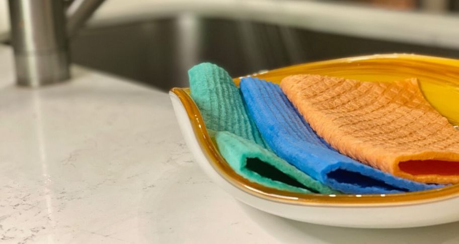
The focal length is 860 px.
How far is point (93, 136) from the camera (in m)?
0.70
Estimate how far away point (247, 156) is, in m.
0.48
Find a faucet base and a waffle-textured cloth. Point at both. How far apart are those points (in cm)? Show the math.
Faucet base: pixel (42, 68), depth: about 86.3 cm
Waffle-textured cloth: pixel (312, 145), depth: about 51.4 cm
Gap across the image: about 24.6 cm
Depth gap = 86.3 - 51.4 = 34.9 cm
Straight-line distance = sqrt(gap across the image^2 + depth gap^2) = sqrt(24.6^2 + 34.9^2) = 42.7 cm
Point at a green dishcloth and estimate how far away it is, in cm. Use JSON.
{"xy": [242, 133], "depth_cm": 54.8}
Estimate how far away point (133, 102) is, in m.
0.80
